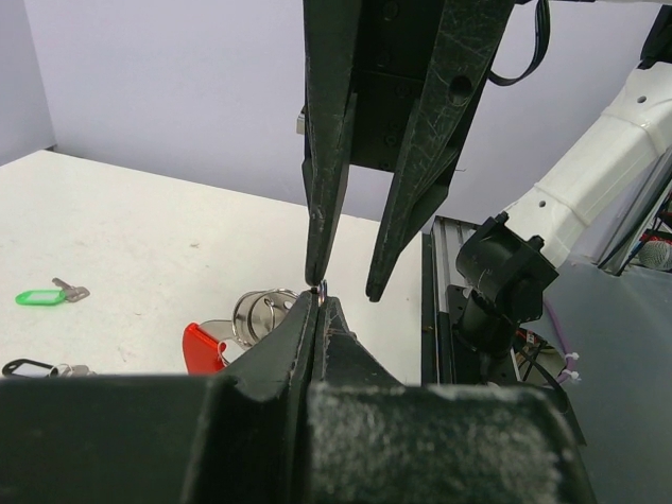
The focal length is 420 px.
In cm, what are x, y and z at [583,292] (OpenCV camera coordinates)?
(37.4, 6.1, 62.6)

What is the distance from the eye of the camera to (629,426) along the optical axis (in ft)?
1.395

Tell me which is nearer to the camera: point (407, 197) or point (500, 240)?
point (407, 197)

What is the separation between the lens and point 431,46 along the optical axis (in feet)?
0.501

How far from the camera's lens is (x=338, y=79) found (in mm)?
149

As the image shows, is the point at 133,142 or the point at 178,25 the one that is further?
the point at 133,142

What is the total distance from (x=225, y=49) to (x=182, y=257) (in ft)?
1.146

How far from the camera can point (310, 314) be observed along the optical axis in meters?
0.119

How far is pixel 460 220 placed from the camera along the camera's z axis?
742 millimetres

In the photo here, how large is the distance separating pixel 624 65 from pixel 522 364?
0.441m

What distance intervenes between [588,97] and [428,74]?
23.36 inches

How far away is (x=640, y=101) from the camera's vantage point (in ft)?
1.221

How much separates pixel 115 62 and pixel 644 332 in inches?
36.14

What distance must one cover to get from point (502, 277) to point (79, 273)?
475 millimetres

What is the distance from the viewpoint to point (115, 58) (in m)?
0.701

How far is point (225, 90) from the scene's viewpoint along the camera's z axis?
69.6 cm

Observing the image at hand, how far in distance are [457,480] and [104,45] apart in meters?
0.852

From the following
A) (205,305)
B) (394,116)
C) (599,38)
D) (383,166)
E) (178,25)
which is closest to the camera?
(394,116)

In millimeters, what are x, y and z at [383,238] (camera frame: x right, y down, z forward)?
(17, -5, 152)

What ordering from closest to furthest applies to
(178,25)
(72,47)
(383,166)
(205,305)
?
(383,166)
(205,305)
(178,25)
(72,47)

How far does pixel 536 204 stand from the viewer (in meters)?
0.400

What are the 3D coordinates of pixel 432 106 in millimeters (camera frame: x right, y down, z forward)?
(34, -50, 145)

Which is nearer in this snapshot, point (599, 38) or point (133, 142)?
point (599, 38)
